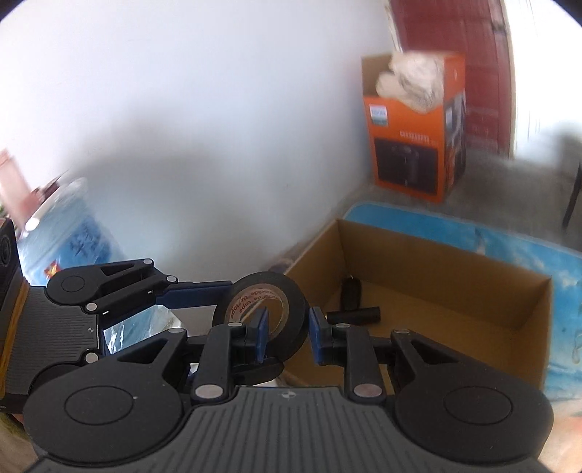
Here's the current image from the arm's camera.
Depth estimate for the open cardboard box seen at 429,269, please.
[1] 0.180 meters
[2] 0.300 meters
2
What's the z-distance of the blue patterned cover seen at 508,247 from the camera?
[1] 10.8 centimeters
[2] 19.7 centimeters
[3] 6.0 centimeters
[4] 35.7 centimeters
4
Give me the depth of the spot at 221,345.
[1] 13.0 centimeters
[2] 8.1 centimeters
2
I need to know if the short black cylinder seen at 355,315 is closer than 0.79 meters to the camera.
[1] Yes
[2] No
1
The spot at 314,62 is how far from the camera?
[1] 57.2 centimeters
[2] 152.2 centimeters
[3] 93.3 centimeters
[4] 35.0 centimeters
3
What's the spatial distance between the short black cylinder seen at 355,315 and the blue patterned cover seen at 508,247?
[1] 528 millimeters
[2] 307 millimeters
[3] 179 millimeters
2
